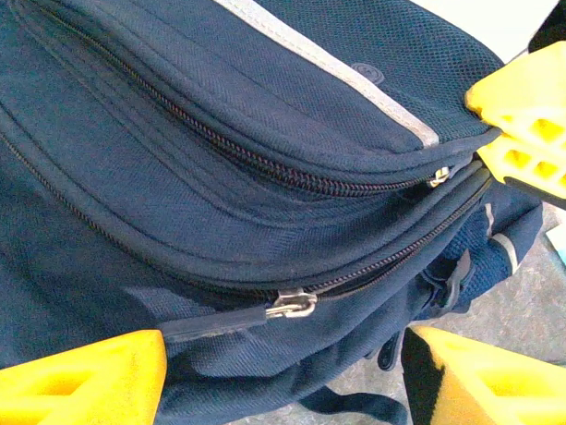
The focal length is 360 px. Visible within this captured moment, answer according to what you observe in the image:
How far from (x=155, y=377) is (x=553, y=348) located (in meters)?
0.509

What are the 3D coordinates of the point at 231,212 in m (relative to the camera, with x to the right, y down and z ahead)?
(-0.016, 0.000, 0.115)

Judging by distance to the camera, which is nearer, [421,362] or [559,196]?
[421,362]

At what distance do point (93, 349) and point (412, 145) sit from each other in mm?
109

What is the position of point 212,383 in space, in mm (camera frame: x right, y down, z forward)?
(-21, 52, 110)

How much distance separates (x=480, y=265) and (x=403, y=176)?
13.7 cm

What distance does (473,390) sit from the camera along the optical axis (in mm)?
61

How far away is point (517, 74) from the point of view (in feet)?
0.472

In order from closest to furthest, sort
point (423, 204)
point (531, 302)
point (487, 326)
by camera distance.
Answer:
point (423, 204), point (487, 326), point (531, 302)

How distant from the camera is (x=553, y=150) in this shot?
143mm

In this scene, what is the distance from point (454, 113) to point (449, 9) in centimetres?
53.1

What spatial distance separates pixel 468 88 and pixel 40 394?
17.8cm

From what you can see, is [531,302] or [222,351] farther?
[531,302]

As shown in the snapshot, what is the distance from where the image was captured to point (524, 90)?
0.139 meters

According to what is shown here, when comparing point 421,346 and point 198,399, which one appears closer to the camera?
point 421,346

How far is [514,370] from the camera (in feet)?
0.225

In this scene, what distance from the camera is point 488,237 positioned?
9.44 inches

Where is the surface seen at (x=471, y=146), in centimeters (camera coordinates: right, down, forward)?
(7.1, -2.5, 13.6)

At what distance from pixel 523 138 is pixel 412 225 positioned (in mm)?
60

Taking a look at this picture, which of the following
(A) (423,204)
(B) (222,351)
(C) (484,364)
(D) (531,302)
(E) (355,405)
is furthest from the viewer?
(D) (531,302)

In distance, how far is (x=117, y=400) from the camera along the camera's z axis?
70 mm

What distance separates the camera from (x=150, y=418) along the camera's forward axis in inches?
3.35

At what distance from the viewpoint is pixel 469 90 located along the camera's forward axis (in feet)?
0.507
